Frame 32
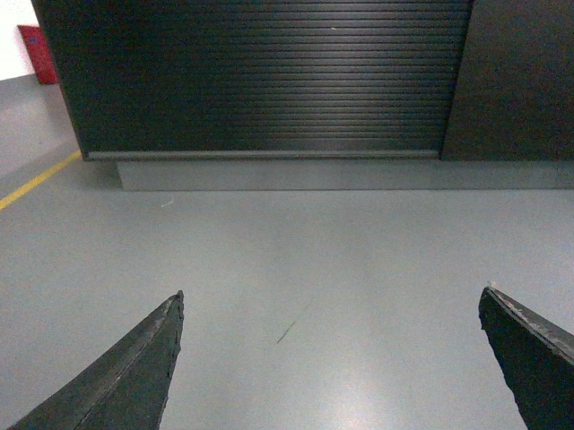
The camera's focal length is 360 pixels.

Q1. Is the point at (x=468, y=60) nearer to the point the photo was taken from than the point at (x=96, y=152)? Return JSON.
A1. {"value": true}

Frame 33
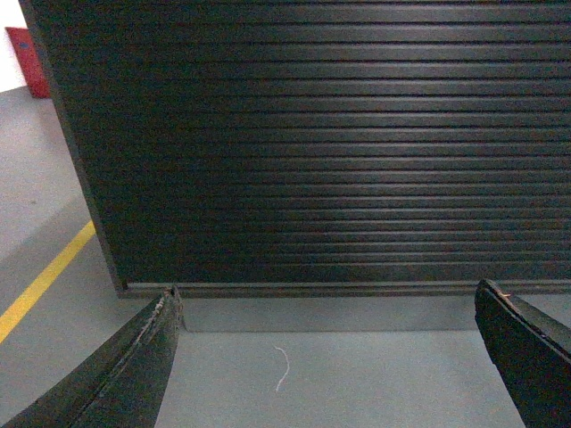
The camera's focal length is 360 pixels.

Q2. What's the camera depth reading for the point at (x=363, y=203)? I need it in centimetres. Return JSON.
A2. {"value_cm": 58.2}

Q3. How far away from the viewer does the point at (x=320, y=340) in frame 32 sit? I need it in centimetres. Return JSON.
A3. {"value_cm": 81.3}

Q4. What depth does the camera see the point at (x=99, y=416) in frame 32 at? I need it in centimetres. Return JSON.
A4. {"value_cm": 6.4}

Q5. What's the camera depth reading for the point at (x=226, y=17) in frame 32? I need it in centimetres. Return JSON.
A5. {"value_cm": 115.6}

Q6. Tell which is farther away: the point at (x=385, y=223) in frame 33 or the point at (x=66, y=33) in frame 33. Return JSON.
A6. {"value": "point at (x=385, y=223) in frame 33"}

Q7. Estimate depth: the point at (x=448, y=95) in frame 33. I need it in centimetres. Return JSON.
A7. {"value_cm": 50.3}

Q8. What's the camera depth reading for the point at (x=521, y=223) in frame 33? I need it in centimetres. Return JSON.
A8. {"value_cm": 61.0}

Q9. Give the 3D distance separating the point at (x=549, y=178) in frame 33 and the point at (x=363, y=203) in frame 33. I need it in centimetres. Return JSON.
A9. {"value_cm": 29.3}

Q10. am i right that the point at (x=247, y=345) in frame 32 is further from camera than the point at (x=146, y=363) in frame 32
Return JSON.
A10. {"value": true}

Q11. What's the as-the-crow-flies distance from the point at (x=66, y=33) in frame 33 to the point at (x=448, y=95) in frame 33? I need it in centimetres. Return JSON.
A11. {"value_cm": 51.7}

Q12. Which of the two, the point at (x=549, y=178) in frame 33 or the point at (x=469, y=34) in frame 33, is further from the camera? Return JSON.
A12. {"value": "point at (x=549, y=178) in frame 33"}

